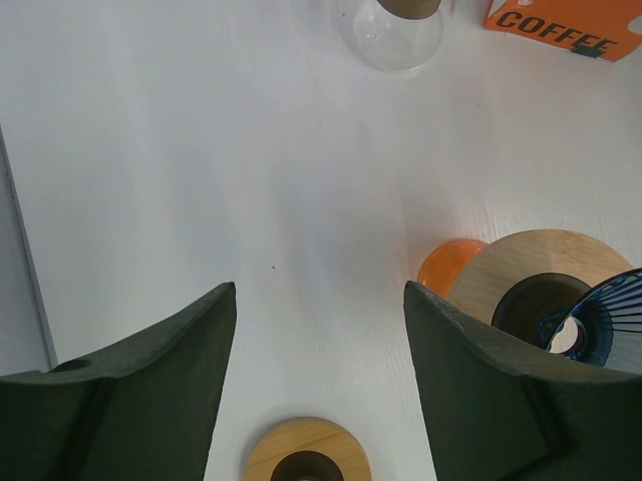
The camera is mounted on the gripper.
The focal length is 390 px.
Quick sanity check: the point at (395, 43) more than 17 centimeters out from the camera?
yes
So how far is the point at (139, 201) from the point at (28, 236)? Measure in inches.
4.4 inches
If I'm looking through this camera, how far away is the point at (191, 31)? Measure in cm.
36.0 centimeters
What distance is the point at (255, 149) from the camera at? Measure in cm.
36.2 centimeters
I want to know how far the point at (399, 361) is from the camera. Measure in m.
0.364 meters
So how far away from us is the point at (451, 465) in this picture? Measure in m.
0.097 meters
